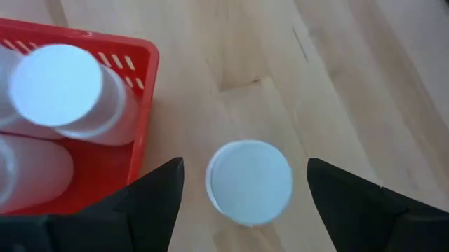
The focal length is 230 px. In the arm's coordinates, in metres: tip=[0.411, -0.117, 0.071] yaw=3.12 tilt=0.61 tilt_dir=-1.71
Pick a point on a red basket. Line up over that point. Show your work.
Red basket: at (108, 164)
Where the gripper would land: (247, 167)
Gap right in the image ≈ -0.087 m
Gap up in the image ≈ 0.006 m
Image right, in the arm's axes = (cos(yaw), sin(yaw)) = (cos(3.12), sin(3.12)) = (-1.000, 0.022)
Image up, in the arm's axes = (-sin(yaw), cos(yaw)) = (-0.022, -1.000)
Move = gap right × image right + gap up × image up = -0.087 × (-1.000, 0.022) + 0.006 × (-0.022, -1.000) = (0.087, -0.008) m
Goal = tip + move = (0.411, -0.117) + (0.087, -0.008) = (0.498, -0.125) m
Length of the move = √(0.087² + (-0.008)²) = 0.087 m
Lined up before the move (within 0.02 m)? 0.087 ≥ 0.02, so no
